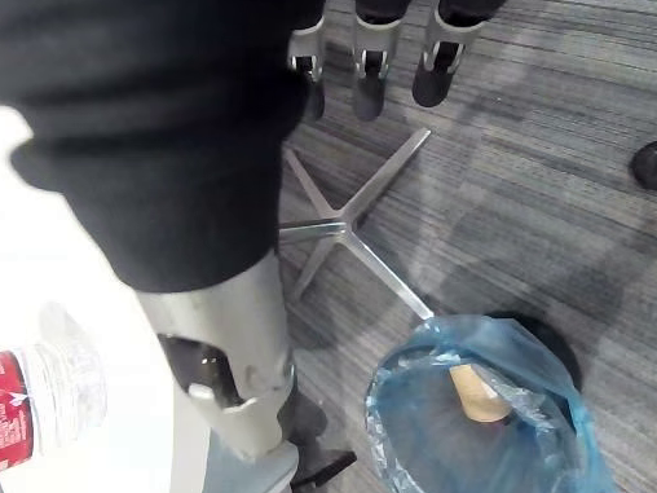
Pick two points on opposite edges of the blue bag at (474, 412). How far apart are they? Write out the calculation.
Actual size ≈ 22.7 cm
Opposite edges: (366, 412), (587, 412)
Size in pixels = 587 - 366 = 221 px
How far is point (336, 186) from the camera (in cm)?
80.1
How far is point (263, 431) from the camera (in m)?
0.079
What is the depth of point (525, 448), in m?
0.485
